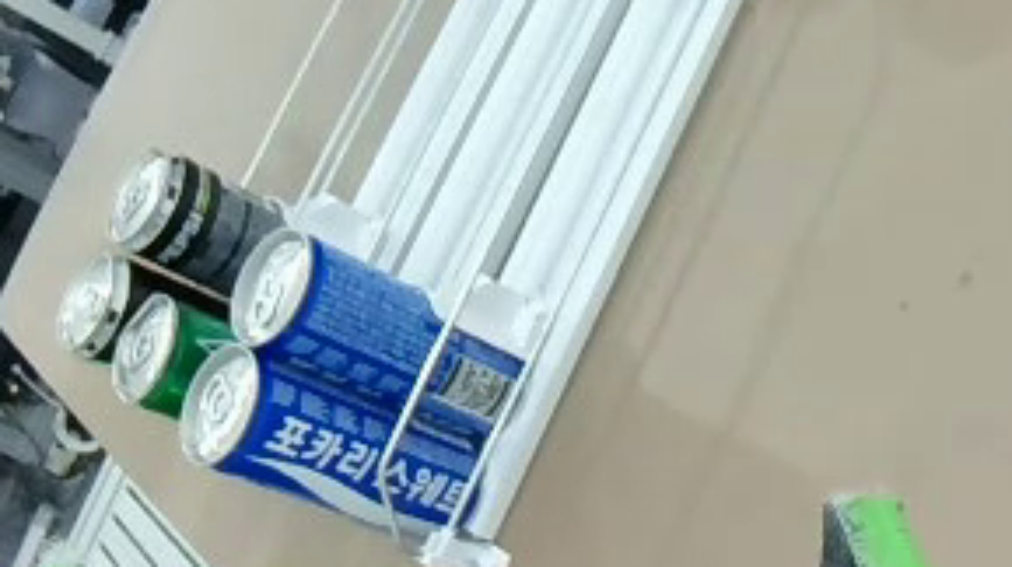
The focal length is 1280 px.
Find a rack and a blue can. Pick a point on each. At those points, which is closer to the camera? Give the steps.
Rack: at (495, 131), depth: about 68.1 cm
Blue can: at (292, 432), depth: about 49.8 cm
Depths: 49.8 < 68.1
Closer to the camera: blue can
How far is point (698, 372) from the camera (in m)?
0.529
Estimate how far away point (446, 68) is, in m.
0.736
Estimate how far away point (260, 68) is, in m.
0.913
